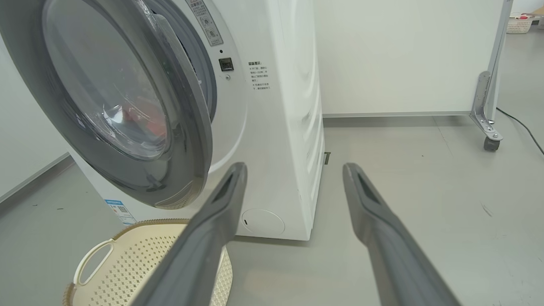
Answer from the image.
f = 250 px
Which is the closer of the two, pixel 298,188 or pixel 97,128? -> pixel 298,188
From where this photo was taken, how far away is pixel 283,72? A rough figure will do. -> 37 centimetres
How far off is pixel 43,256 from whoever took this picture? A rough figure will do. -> 71 centimetres
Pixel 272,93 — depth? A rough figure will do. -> 37 centimetres
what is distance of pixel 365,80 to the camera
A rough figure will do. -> 91 centimetres
